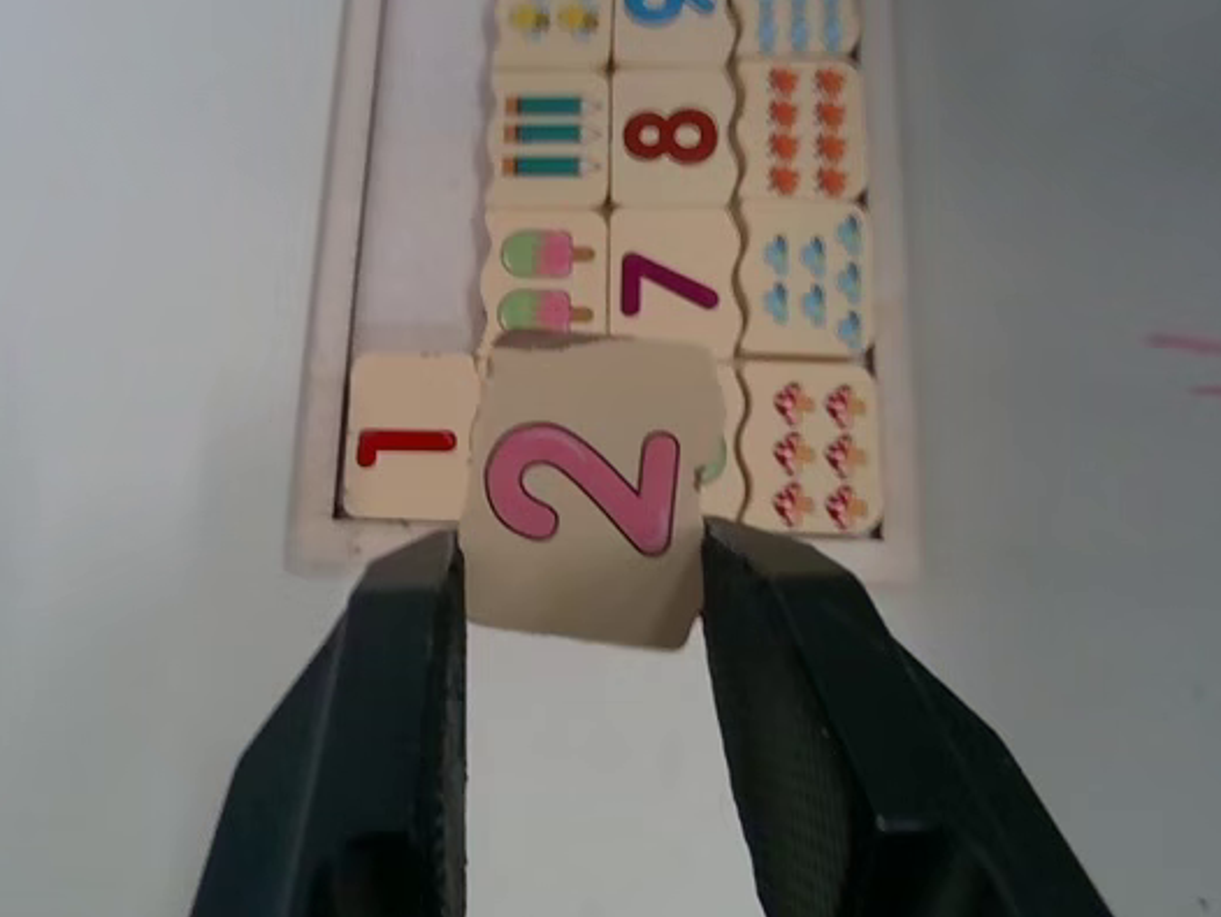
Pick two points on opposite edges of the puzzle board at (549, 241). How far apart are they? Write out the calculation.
Actual span ≈ 12.9 cm
Edge pixels: (321, 241), (901, 241)
Span in pixels = 901 - 321 = 580 px
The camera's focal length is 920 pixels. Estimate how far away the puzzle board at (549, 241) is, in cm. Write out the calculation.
Depth = focal length * actual span / span in pixels = 920 * 12.9 / 580 = 20.5 cm
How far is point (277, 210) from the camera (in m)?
0.210
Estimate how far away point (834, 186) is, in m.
0.202
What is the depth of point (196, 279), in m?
0.206
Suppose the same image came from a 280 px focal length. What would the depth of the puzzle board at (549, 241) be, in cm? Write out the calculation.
Depth = focal length * actual span / span in pixels = 280 * 12.9 / 580 = 6.2 cm
